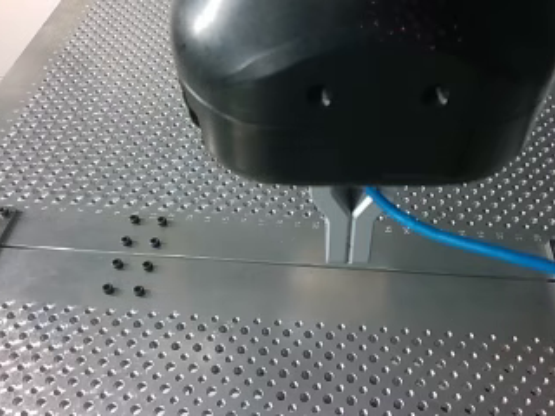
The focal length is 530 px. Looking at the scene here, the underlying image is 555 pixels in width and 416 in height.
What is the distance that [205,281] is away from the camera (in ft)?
1.735

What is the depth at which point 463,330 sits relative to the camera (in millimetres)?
483

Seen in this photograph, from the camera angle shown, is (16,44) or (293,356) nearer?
(293,356)

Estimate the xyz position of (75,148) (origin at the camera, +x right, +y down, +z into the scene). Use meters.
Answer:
(-0.248, -0.073, 0.669)

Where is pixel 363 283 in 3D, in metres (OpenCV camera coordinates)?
(0.086, 0.076, 0.522)

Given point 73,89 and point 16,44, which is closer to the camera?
point 73,89

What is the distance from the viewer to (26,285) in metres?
0.533

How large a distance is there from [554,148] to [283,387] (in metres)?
0.459

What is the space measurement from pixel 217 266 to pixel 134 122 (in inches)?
10.38

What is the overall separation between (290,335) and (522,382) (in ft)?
0.686

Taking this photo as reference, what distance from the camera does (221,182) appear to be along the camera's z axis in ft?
2.044

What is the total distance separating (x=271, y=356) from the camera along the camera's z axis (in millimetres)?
472

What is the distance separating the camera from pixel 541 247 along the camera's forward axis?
1.796ft

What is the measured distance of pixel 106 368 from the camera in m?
0.471

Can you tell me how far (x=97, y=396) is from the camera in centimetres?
45.4

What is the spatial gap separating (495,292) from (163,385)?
326mm

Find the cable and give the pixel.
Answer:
[493,252]

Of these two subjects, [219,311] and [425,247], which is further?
[425,247]
